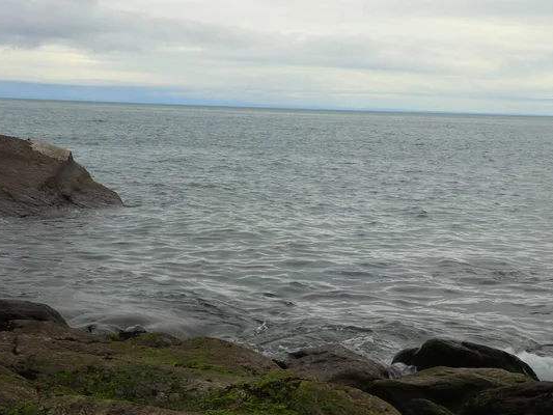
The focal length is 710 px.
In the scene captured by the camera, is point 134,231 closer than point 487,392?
No

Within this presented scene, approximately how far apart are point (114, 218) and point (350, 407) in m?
15.2

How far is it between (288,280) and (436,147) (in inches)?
2412

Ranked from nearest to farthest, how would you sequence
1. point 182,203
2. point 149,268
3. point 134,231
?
point 149,268
point 134,231
point 182,203

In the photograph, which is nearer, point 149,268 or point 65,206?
point 149,268

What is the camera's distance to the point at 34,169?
19603 millimetres

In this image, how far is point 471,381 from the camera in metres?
7.43

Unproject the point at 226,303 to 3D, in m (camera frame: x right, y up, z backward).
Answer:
(-0.86, -1.65, -12.23)

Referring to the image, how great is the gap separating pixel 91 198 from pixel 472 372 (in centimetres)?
1551

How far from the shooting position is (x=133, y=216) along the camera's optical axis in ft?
67.1

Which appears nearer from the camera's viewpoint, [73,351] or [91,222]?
[73,351]

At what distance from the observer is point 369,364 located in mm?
8502

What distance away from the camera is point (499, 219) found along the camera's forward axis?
23223 mm

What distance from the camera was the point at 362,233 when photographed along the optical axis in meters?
19.5

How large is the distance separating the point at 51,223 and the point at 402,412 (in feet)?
44.0

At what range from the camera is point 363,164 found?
46.9 m

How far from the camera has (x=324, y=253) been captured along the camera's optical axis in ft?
54.0

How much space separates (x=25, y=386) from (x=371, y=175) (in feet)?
112

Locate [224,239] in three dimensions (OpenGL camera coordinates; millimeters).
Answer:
(-1299, -792, -17826)

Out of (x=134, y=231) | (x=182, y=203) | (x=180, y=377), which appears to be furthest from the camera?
(x=182, y=203)

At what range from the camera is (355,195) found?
28.7 m

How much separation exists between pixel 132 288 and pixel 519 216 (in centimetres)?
1569

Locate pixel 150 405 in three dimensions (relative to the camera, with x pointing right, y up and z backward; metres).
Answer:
(-0.96, -1.51, -5.43)
